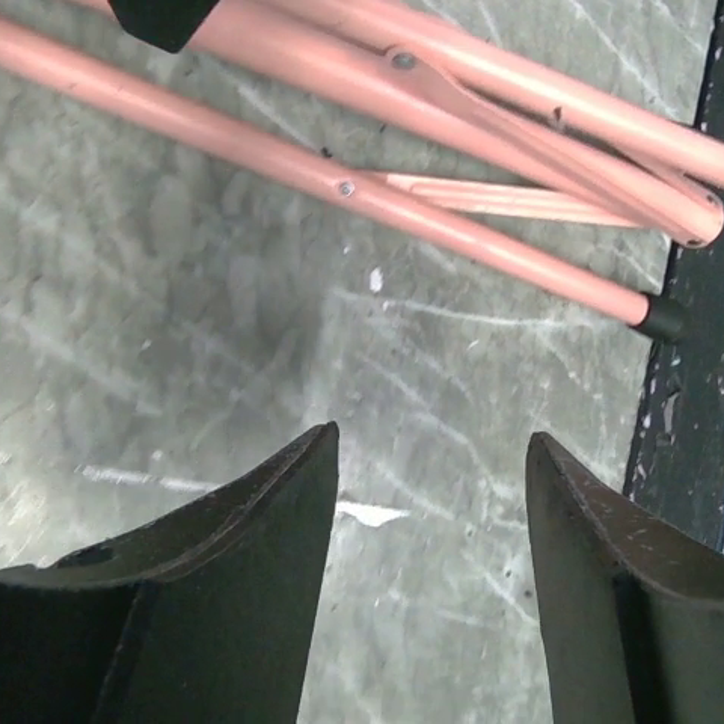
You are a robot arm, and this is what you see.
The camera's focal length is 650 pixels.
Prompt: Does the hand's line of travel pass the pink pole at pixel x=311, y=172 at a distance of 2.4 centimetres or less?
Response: No

